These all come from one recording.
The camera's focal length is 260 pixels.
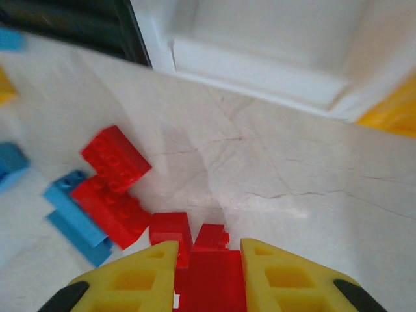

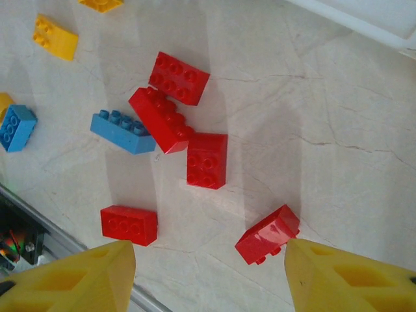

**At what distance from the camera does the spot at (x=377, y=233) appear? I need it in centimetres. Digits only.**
19.0

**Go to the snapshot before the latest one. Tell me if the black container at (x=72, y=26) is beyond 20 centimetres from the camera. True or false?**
false

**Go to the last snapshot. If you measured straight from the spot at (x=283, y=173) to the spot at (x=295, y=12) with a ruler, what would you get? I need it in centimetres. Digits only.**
12.7

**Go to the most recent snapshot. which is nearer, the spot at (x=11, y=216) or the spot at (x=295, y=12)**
spot at (x=295, y=12)

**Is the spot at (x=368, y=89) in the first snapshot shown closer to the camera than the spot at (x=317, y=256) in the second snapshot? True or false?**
false

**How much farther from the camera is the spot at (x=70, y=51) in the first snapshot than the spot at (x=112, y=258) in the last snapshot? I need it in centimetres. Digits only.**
12.4

